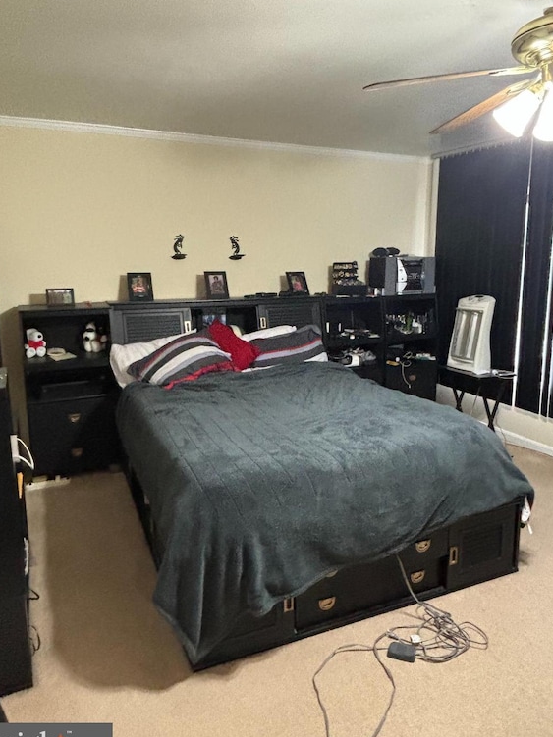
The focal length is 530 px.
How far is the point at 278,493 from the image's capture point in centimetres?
194

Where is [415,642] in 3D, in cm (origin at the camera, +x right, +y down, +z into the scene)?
(54, 105, 205)

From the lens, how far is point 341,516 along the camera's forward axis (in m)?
1.99

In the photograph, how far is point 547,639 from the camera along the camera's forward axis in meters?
2.05

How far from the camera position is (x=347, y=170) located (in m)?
4.47

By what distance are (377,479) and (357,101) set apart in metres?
2.22

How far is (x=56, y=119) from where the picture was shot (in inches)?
137

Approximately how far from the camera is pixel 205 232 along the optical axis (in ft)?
13.4

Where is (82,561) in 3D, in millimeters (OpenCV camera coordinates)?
(-950, 950, 2662)

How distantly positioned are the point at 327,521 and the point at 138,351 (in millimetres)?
2034

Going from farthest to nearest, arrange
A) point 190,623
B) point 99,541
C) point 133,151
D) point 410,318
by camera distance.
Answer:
point 410,318
point 133,151
point 99,541
point 190,623

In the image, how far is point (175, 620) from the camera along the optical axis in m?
1.80

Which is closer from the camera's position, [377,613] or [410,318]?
[377,613]

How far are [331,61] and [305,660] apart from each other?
256cm

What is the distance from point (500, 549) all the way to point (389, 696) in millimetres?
932

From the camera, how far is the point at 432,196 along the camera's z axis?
480cm

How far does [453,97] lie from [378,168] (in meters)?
1.66

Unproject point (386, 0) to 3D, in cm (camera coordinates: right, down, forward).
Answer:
(40, -135, 188)

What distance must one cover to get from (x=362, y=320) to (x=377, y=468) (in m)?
2.64

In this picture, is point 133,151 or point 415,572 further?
point 133,151

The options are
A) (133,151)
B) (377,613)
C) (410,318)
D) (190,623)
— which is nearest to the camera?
(190,623)

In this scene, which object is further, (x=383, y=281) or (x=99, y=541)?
(x=383, y=281)

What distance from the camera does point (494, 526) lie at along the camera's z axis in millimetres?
2385
